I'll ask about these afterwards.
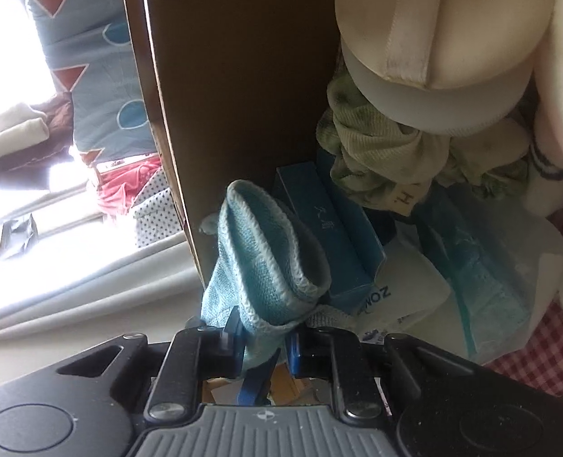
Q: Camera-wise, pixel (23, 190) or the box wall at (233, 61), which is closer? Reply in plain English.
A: That would be the box wall at (233, 61).
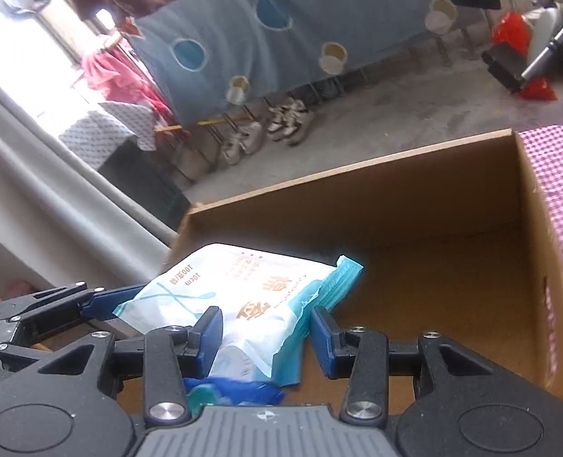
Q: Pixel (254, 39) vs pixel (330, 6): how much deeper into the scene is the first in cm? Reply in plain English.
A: About 21.1 centimeters.
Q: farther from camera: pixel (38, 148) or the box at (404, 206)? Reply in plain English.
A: Pixel (38, 148), I'd say.
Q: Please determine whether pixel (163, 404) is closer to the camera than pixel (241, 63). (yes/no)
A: yes
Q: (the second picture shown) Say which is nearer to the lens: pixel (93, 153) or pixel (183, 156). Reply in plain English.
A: Pixel (93, 153) is closer to the camera.
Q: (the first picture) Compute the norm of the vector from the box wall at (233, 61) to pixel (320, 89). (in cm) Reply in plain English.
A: Somewhere around 3.9 centimeters.
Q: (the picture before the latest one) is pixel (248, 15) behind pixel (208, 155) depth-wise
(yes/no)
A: no
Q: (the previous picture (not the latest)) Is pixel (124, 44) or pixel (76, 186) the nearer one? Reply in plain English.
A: The nearer one is pixel (124, 44).
